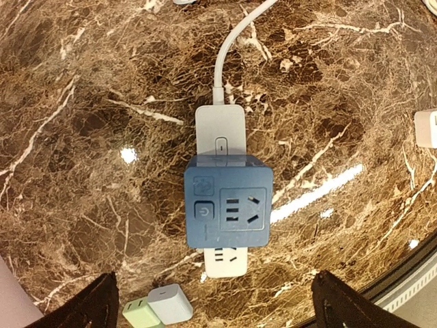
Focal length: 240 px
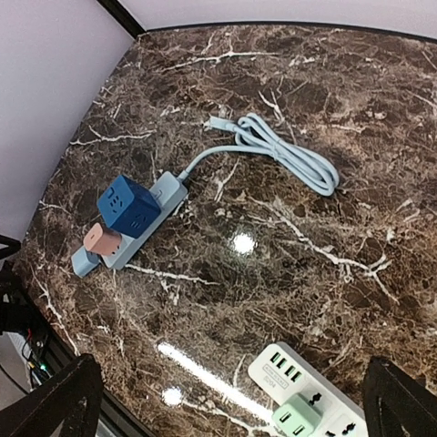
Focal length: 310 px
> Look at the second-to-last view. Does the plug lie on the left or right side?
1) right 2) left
2) left
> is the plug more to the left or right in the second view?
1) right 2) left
1) right
